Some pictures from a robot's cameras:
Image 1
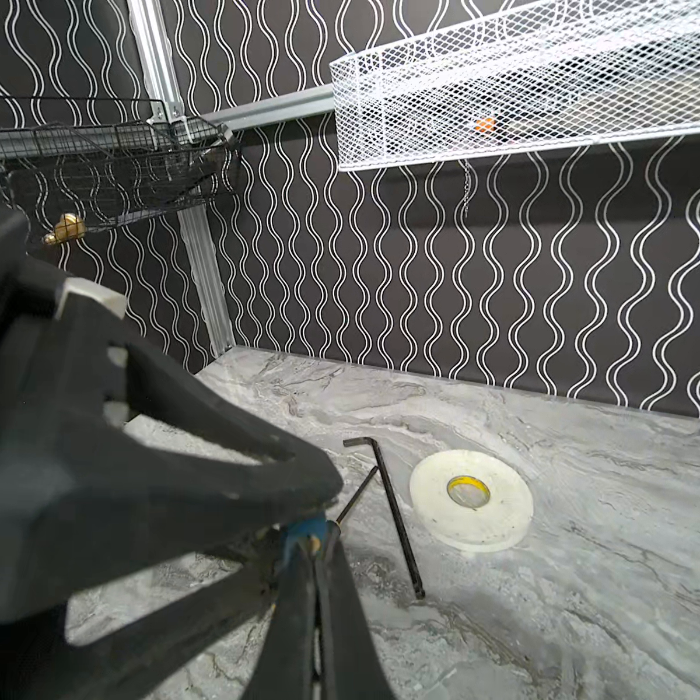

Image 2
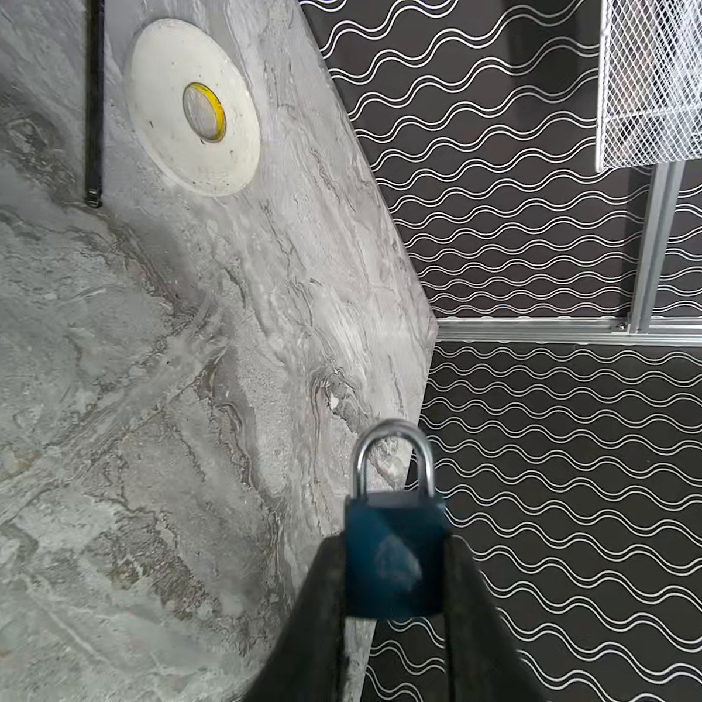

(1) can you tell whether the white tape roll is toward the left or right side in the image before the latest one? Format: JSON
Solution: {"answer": "right"}
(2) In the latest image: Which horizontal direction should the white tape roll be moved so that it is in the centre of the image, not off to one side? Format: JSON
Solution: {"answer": "right"}
